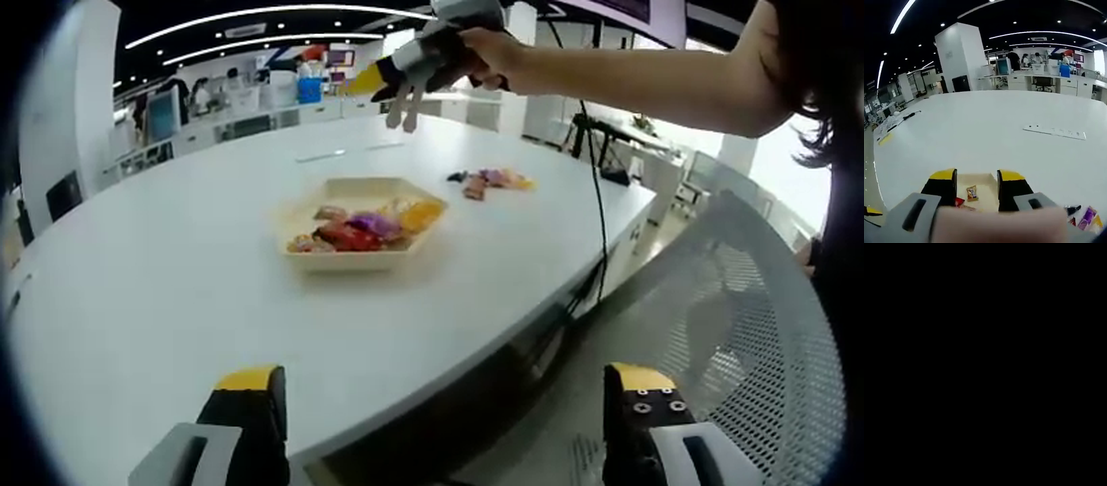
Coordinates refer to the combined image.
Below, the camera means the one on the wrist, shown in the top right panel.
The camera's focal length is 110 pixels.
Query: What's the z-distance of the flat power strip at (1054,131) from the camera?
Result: About 37.3 centimetres
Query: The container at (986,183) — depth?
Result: About 23.7 centimetres
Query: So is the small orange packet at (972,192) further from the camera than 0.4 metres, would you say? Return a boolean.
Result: False
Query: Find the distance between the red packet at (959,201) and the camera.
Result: About 20.0 centimetres
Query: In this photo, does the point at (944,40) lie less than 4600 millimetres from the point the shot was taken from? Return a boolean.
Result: True
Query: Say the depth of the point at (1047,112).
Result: About 51.7 centimetres
